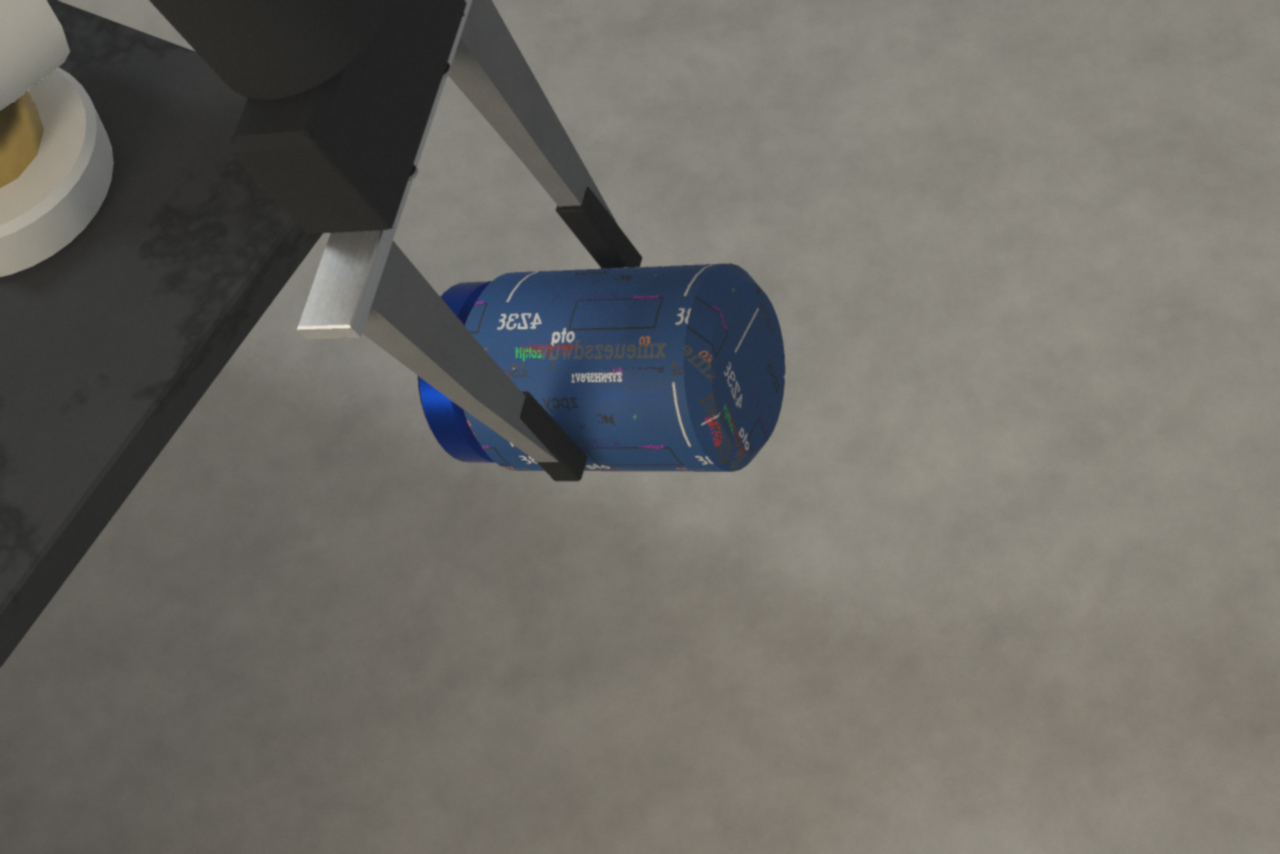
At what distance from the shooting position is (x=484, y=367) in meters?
0.678

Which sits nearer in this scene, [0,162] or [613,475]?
[0,162]

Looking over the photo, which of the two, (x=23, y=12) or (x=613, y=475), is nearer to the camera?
(x=23, y=12)

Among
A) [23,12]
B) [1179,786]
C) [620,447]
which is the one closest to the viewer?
[620,447]

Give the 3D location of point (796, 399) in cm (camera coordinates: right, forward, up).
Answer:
(12.6, 189.7, 2.2)

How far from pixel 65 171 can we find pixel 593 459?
510mm

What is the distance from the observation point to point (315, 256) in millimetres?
2036

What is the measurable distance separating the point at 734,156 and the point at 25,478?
1.048 metres

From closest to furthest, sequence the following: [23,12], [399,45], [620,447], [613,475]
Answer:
[399,45]
[620,447]
[23,12]
[613,475]

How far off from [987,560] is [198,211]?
81.9 centimetres

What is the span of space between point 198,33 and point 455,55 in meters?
0.107

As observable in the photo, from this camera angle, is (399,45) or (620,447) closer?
(399,45)

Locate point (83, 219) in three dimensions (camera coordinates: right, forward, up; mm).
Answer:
(-274, 1162, 102)

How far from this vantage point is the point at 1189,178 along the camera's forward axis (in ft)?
6.462

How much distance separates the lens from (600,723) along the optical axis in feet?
5.778

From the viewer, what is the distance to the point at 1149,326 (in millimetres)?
1894

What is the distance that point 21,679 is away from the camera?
6.041ft

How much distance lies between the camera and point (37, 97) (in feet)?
3.856

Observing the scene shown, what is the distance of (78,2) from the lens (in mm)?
2238

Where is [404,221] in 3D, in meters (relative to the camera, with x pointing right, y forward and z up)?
(-0.204, 2.045, 0.178)

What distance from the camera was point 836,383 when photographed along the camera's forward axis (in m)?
1.901

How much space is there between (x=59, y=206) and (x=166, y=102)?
9.8 cm

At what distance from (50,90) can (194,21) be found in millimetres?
633
